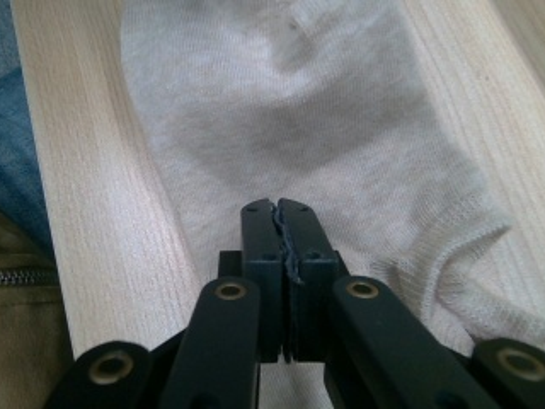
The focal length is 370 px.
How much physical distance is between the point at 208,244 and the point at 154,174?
3.1 centimetres

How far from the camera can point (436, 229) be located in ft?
0.379

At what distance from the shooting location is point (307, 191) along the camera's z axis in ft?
0.394

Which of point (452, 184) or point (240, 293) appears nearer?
point (240, 293)

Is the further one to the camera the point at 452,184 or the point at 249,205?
the point at 452,184

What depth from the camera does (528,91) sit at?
128 millimetres

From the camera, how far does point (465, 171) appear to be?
0.395ft

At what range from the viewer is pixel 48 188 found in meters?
0.122

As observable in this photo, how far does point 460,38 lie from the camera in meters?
0.133

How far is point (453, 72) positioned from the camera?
13.0 cm

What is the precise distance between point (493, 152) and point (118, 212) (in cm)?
12.3

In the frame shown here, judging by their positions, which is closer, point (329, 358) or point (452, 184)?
point (329, 358)

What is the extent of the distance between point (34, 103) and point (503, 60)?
6.52 inches

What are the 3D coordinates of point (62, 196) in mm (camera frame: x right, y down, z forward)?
(-72, -3, 121)

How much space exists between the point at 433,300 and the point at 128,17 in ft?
0.470

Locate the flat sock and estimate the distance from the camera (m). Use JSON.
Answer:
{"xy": [292, 109], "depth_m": 0.127}

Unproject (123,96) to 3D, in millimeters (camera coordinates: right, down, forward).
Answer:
(-54, -39, 129)

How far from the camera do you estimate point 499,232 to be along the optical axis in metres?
0.117
